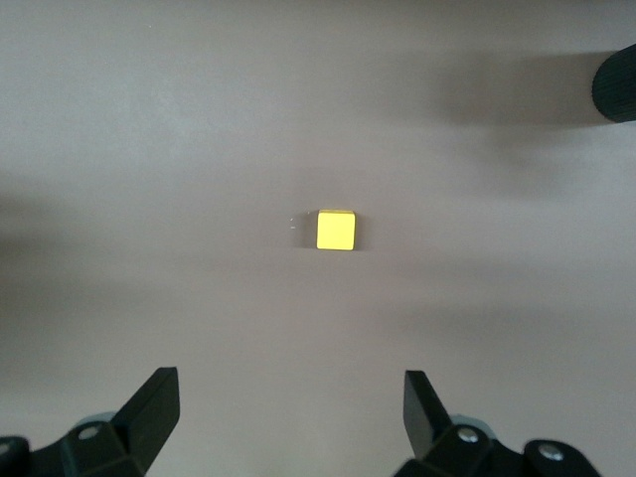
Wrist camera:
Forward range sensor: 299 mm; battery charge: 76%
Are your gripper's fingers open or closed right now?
Open
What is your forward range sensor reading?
The forward range sensor reads 299 mm.
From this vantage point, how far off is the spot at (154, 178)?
About 56.6 centimetres.
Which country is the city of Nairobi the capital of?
Kenya
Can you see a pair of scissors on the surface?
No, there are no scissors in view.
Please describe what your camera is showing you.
I see a plain, light grey surface with a small yellow cube near the middle. Two black gripper fingers reach in from the bottom corners, and part of a dark object shows at the upper right edge. Soft shadows fall across the surface.
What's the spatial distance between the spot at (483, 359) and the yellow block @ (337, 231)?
About 31.8 centimetres.
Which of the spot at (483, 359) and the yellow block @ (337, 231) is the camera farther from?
The spot at (483, 359).
